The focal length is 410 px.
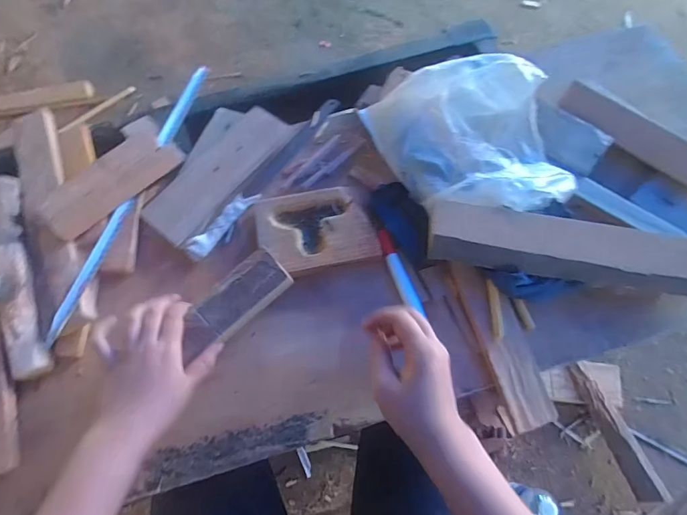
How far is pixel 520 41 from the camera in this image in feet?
5.658

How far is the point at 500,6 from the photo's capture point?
1928 mm

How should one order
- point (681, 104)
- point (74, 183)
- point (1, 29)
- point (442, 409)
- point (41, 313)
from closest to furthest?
point (442, 409) < point (41, 313) < point (74, 183) < point (681, 104) < point (1, 29)

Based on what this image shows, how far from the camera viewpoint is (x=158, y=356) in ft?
1.336

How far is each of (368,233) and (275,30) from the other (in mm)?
1467

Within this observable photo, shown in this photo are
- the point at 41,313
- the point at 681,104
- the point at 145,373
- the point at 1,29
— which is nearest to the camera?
the point at 145,373

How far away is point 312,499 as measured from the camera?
1019 mm

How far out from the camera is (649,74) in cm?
65.5

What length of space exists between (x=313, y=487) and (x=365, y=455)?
559 mm

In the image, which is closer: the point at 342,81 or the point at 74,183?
the point at 74,183

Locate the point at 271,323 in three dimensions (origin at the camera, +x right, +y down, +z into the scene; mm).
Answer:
(-86, 78, 494)

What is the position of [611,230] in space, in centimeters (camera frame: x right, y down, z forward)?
(31.4, -3.2, 48.7)

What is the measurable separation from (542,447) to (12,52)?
7.684 feet

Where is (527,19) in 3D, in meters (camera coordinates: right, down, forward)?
(0.804, -1.041, 1.820)

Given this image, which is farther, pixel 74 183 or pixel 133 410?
pixel 74 183

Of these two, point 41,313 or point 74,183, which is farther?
point 74,183

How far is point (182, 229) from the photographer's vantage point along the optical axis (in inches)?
20.58

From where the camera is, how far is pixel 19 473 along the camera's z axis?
16.83 inches

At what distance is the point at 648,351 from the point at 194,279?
4.017 feet

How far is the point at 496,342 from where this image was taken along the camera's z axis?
0.460 m

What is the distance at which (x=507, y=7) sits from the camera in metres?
1.918

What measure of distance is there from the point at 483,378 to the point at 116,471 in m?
0.367

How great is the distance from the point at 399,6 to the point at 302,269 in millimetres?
1874
